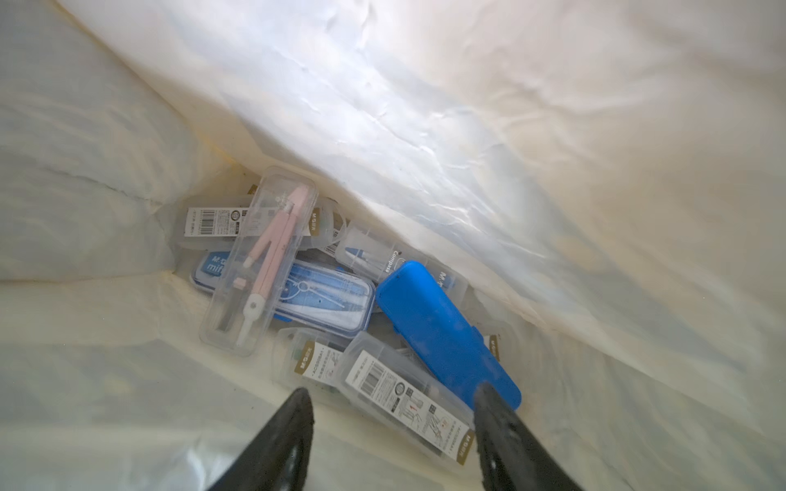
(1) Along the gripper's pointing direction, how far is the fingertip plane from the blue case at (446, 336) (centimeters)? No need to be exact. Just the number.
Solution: 10
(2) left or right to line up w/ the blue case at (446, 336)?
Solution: right
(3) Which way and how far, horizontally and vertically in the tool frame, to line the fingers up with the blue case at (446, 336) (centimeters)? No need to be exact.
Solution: right by 4 and down by 6
